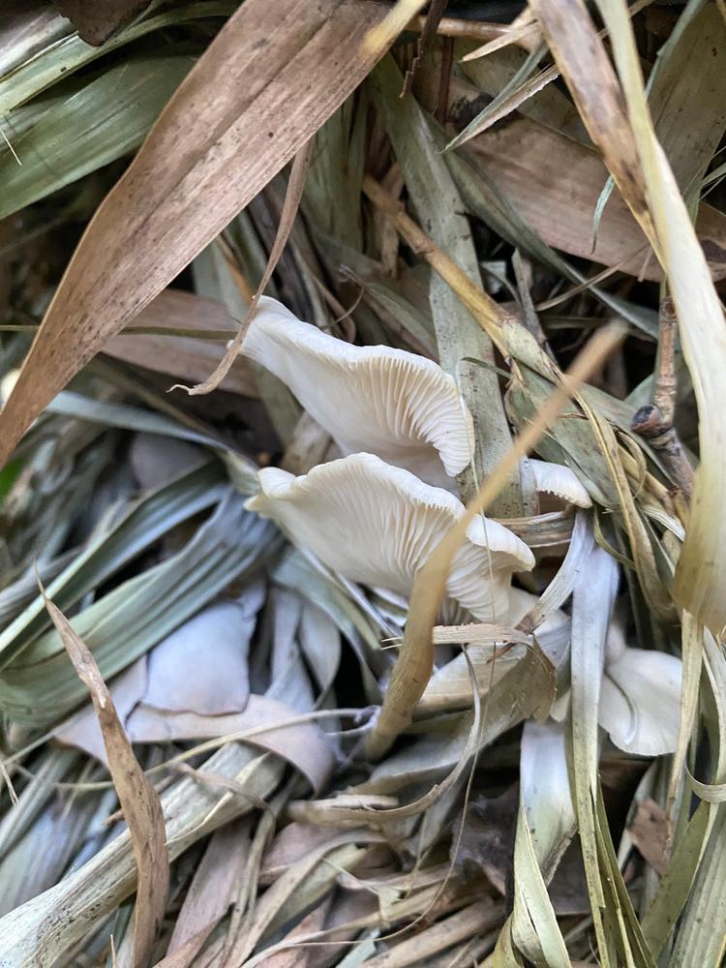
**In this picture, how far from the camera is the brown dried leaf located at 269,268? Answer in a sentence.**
The distance from the camera to the brown dried leaf located at 269,268 is 197 mm.

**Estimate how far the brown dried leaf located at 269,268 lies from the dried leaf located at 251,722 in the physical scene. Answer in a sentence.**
The Euclidean distance from the dried leaf located at 251,722 to the brown dried leaf located at 269,268 measures 109 mm.

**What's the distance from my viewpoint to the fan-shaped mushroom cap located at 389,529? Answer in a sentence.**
The camera sees the fan-shaped mushroom cap located at 389,529 at a depth of 209 mm.

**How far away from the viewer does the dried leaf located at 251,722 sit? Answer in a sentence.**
The estimated depth of the dried leaf located at 251,722 from the camera is 241 mm.

